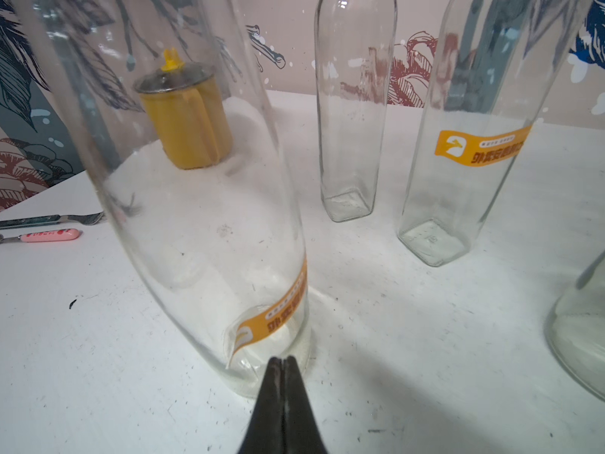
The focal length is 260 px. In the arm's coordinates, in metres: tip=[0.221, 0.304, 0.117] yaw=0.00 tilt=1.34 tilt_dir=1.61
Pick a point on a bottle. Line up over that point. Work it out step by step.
Bottle: pixel (353, 24)
Where the gripper would land: (306, 446)
Offset right in the image ≈ 0.062 m
Offset up in the image ≈ 0.192 m
Image right, in the arm's axes = (cos(yaw), sin(yaw)) = (cos(0.00), sin(0.00)) = (1.000, 0.000)
Image up, in the arm's axes = (-sin(yaw), cos(yaw)) = (0.000, 1.000)
Move = offset right · image right + offset up · image up = 0.062 · (1.000, 0.000) + 0.192 · (0.000, 1.000) = (0.062, 0.192) m
New position = tip + move = (0.221, 0.304) + (0.062, 0.192) = (0.283, 0.496) m
Distance to move = √(0.062² + 0.192²) = 0.202 m
Lined up already (within 0.02 m)? 0.202 ≥ 0.02, so no
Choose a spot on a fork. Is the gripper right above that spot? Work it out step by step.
Fork: pixel (91, 220)
Where the gripper would land: (306, 446)
Offset right in the image ≈ -0.298 m
Offset up in the image ≈ 0.246 m
Image right, in the arm's axes = (cos(yaw), sin(yaw)) = (cos(0.00), sin(0.00)) = (1.000, 0.000)
Image up, in the arm's axes = (-sin(yaw), cos(yaw)) = (0.000, 1.000)
Move = offset right · image right + offset up · image up = -0.298 · (1.000, 0.000) + 0.246 · (0.000, 1.000) = (-0.298, 0.246) m
New position = tip + move = (0.221, 0.304) + (-0.298, 0.246) = (-0.077, 0.550) m
Distance to move = √((-0.298)² + 0.246²) = 0.386 m
Lined up (within 0.02 m)? 0.386 ≥ 0.02, so no
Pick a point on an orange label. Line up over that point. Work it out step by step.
Orange label: pixel (471, 150)
Where the gripper would land: (306, 446)
Offset right in the image ≈ 0.125 m
Offset up in the image ≈ 0.117 m
Image right, in the arm's axes = (cos(yaw), sin(yaw)) = (cos(0.00), sin(0.00)) = (1.000, 0.000)
Image up, in the arm's axes = (-sin(yaw), cos(yaw)) = (0.000, 1.000)
Move = offset right · image right + offset up · image up = 0.125 · (1.000, 0.000) + 0.117 · (0.000, 1.000) = (0.125, 0.117) m
New position = tip + move = (0.221, 0.304) + (0.125, 0.117) = (0.346, 0.421) m
Distance to move = √(0.125² + 0.117²) = 0.171 m
Lined up already (within 0.02 m)? 0.171 ≥ 0.02, so no
